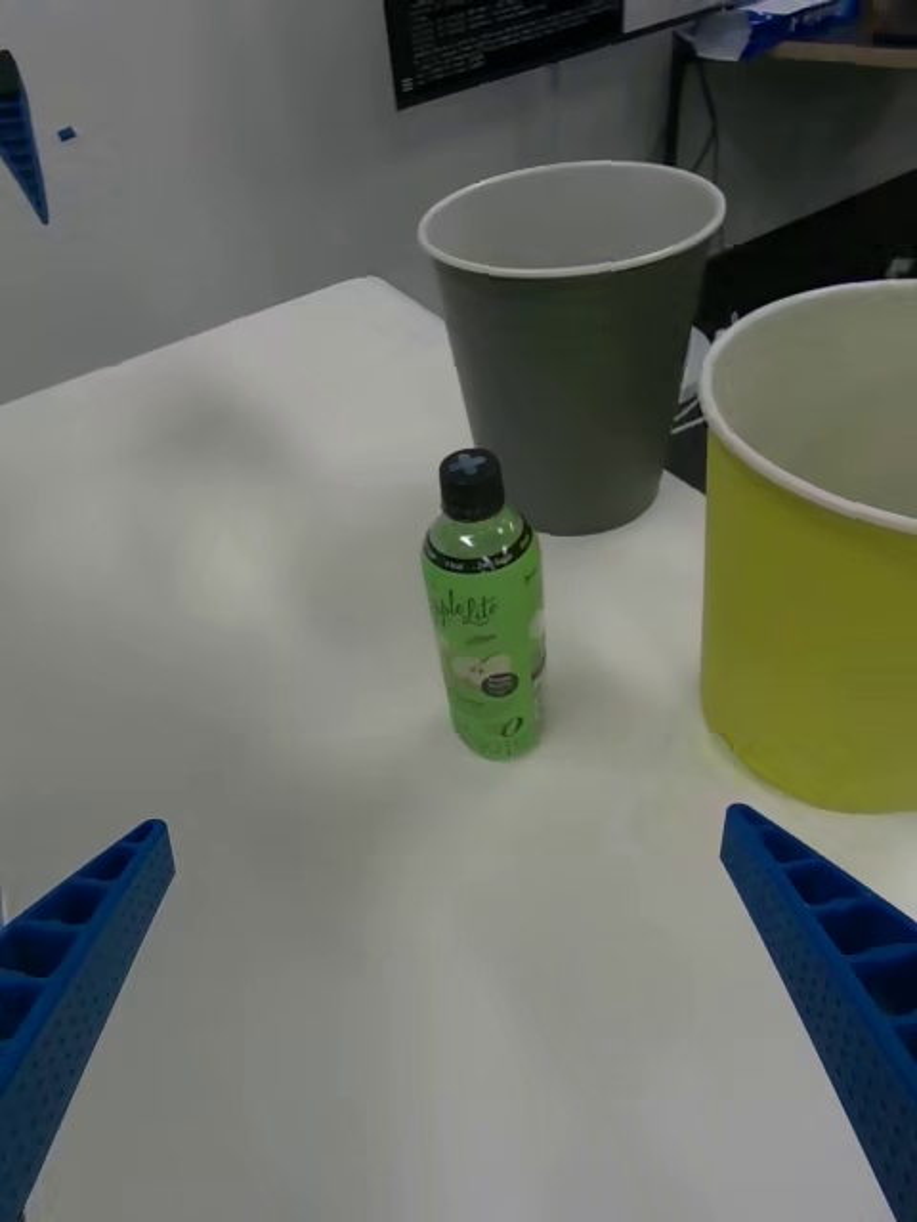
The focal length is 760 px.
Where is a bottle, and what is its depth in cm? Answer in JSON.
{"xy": [484, 606], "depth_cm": 38.0}
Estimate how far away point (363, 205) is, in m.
1.818
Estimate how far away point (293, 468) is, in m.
0.746
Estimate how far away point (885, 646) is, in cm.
30.7
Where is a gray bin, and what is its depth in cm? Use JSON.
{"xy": [568, 335], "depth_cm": 47.9}
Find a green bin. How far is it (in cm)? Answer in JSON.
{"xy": [822, 552], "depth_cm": 29.4}
